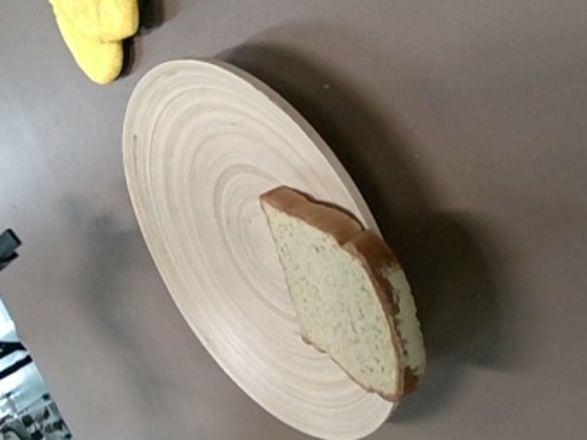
Could you work out the distance between the bread near (341, 291) and the brown table near (563, 45)? Use cm. No need to be exact.
=> 17 centimeters
Could you work out the distance between the point at (51, 362) and the plate near (199, 219)? Use cm. No need to be exact.
=> 103 centimeters
Could you work out the distance between the point at (457, 399) and the point at (165, 395)? Use cm. No need to be exact.
=> 57 centimeters
Could you work out the distance between the point at (357, 290) and the point at (239, 394)? Use cm. No need to be exact.
=> 39 centimeters
Could you work out the distance between the point at (63, 300) and the point at (115, 25)? Use cm. No need to be exact.
=> 70 centimeters
